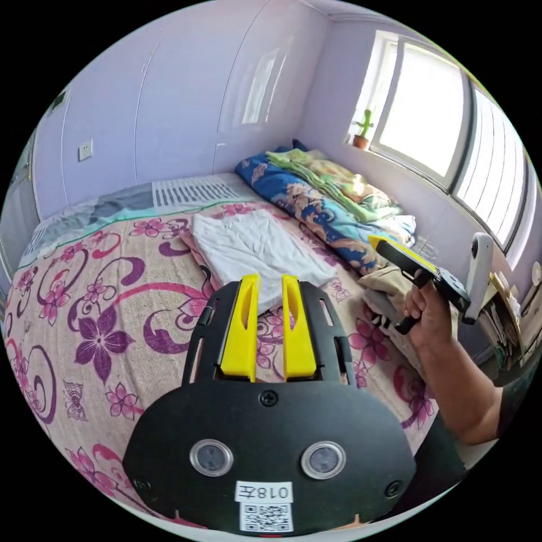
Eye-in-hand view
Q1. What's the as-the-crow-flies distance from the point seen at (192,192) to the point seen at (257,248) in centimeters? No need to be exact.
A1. 83 centimetres

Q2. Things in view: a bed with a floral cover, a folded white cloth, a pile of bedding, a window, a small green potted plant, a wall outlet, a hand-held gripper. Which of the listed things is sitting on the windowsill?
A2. Plant

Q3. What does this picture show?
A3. A fisheye view of a bedroom shows a black gripper with yellow jaws in front of a bed with a pink and purple floral cover, while a person's hand holds another similar device on the right.

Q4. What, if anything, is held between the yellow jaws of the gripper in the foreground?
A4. Nothing, the jaws are empty

